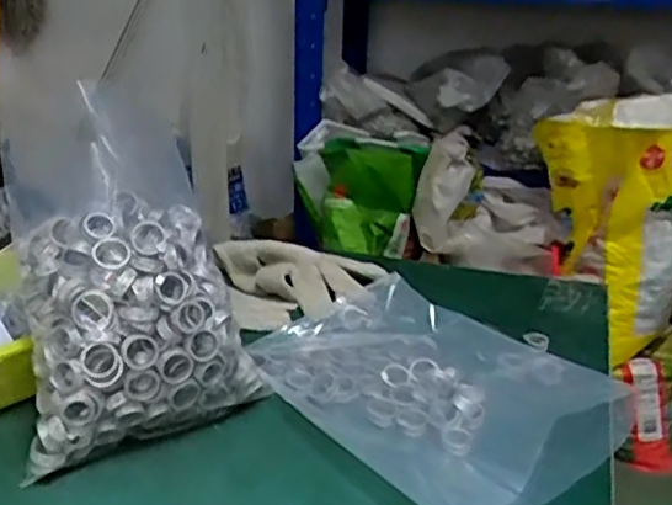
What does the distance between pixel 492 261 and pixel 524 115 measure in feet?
1.89

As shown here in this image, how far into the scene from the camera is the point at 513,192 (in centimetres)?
181.2

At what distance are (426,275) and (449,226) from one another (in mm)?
814

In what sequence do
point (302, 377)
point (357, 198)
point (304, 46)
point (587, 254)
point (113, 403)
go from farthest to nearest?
point (304, 46), point (357, 198), point (587, 254), point (302, 377), point (113, 403)

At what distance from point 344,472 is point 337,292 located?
266mm

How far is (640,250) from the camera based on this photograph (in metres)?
1.63

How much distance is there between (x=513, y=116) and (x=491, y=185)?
350 mm

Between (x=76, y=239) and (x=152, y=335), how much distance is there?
0.300 feet

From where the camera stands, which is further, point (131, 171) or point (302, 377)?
point (131, 171)

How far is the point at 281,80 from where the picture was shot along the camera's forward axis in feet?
7.45

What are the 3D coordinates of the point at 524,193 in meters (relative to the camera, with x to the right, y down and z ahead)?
(0.475, -0.147, 1.826)

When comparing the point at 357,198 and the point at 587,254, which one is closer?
the point at 587,254

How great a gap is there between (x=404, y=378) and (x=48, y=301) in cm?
29.9

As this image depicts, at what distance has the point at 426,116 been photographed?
215.5 centimetres

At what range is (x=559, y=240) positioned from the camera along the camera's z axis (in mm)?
1809

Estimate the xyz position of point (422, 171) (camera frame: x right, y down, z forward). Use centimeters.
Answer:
(21.2, -19.7, 177.1)

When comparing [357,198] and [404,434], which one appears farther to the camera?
[357,198]

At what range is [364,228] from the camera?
6.066ft

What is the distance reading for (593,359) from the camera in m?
0.73

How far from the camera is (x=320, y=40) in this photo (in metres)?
2.06

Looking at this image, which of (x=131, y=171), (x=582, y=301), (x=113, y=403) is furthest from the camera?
(x=131, y=171)

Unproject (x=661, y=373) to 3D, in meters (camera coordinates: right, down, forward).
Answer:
(0.745, 0.277, 1.670)

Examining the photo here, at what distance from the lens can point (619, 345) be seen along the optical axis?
159.7 centimetres
